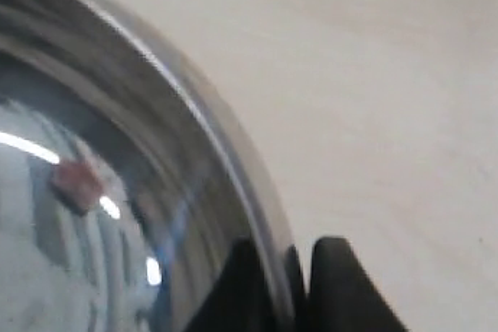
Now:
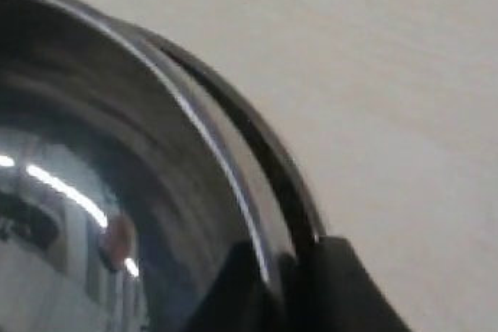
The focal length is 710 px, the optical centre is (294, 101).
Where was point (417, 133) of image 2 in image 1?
[366, 30]
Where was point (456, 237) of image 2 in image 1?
[419, 145]
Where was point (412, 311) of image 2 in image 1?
[376, 233]
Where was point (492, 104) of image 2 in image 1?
out of view
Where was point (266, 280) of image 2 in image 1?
on the gripper
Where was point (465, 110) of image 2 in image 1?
out of view
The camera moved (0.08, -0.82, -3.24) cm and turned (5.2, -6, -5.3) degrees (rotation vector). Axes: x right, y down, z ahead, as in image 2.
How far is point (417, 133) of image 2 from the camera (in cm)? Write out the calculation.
Match in image 1: (366, 30)
Lens distortion: small
Corrected for the turn = (366, 30) rotated by (-5.2, 6, 5.3) degrees = (445, 104)
Disparity in y = 104 − 133 = -29 px
Pixels from centre = 104 − 101 = 3 px
Depth = (focal length × move down − pixels from centre × move ahead) / disparity = (710 × (-0.82) − 3 × (-3.24)) / (-29) = (-582.2 − (-9.72)) / (-29) = -572.48 / (-29) = 19.7 cm
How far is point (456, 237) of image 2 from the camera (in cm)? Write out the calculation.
Match in image 1: (419, 145)
Lens distortion: small
Corrected for the turn = (419, 145) rotated by (-5.2, 6, 5.3) degrees = (491, 227)
Disparity in x = 491 − 456 = 35 px
Pixels from centre = 491 − 294 = 197 px
Depth = (focal length × move right − pixels from centre × move ahead) / disparity = (710 × 0.08 − 197 × (-3.24)) / 35 = (56.8 − (-638.28)) / 35 = 695.08 / 35 = 19.9 cm
